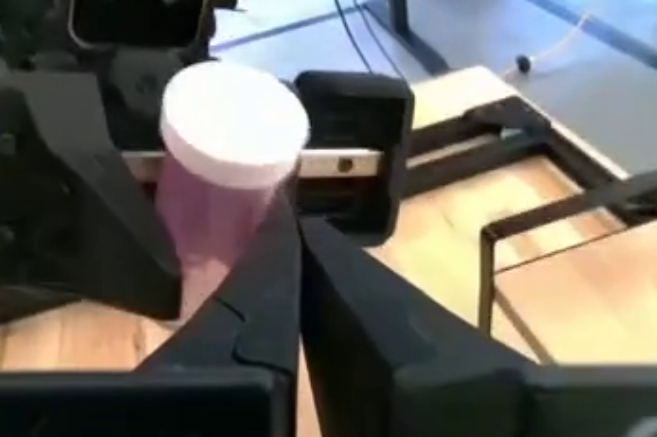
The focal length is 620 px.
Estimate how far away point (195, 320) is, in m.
0.068
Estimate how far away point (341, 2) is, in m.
3.023
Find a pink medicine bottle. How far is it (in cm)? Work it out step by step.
Location: (235, 118)
Edges: (158, 188), (275, 195)
Apparent span = √((275 − 158)² + (195 − 188)²) = 117 px
Actual span ≈ 2.5 cm
Depth = focal length × actual span / apparent span = 620 × 2.5 / 117 = 13.2 cm
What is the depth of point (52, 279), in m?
0.159
